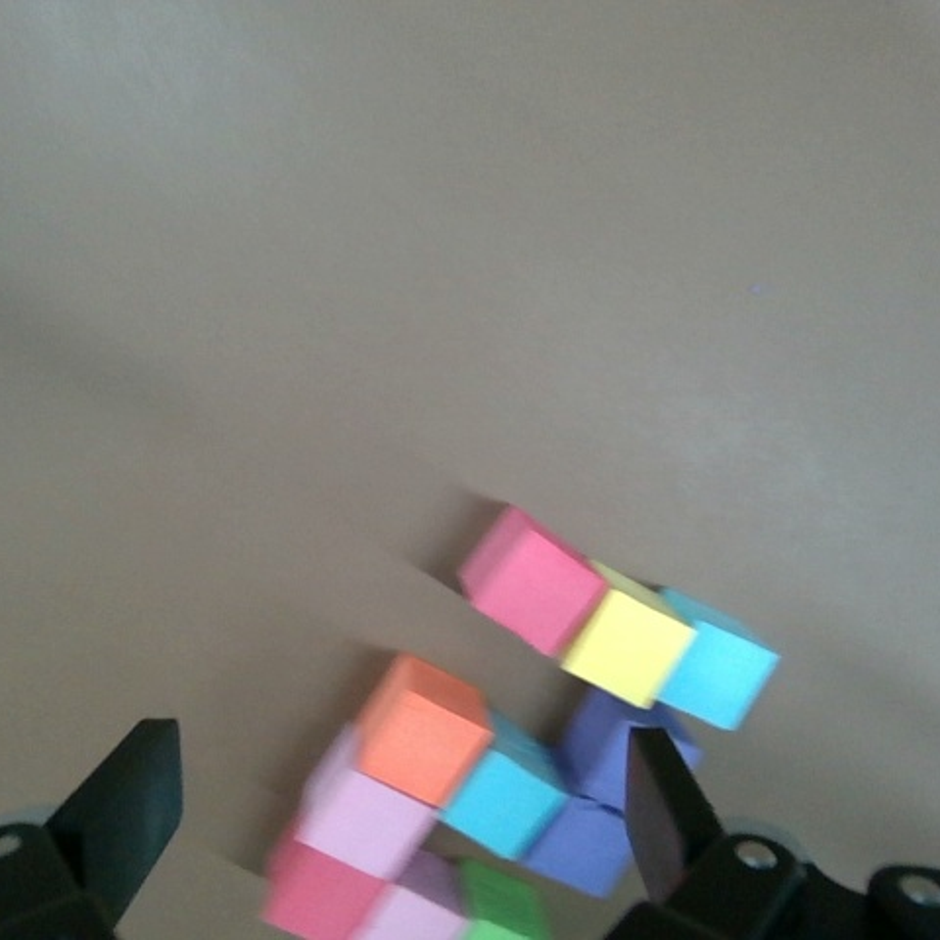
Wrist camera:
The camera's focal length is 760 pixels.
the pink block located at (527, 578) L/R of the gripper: right
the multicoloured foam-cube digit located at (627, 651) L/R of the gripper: right
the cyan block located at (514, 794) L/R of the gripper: right
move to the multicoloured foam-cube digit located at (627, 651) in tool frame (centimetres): right: 11.5; down: 6.8; forward: 28.9
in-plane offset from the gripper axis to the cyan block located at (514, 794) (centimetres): right: 4.9; down: 16.5
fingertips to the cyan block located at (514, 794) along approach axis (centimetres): 30.2
